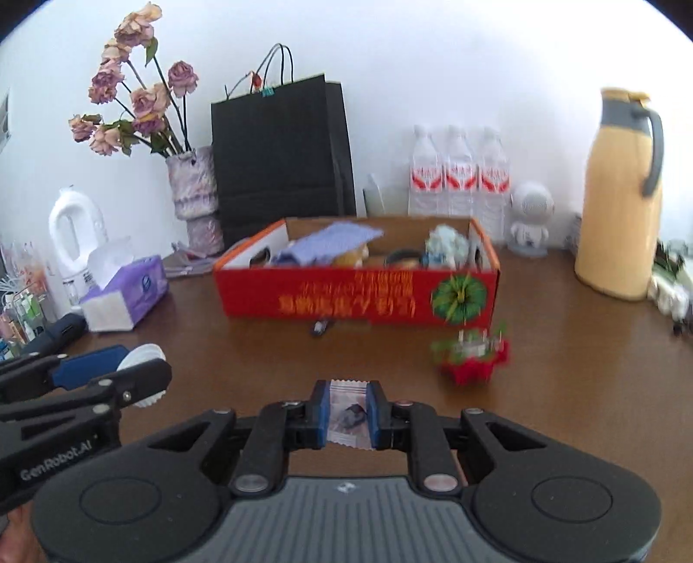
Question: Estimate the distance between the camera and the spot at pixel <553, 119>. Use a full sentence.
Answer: The spot at pixel <553, 119> appears at a camera distance of 43.1 cm.

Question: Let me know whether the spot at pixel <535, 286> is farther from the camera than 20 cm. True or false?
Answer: true

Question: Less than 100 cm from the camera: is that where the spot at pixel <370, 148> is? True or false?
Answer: true

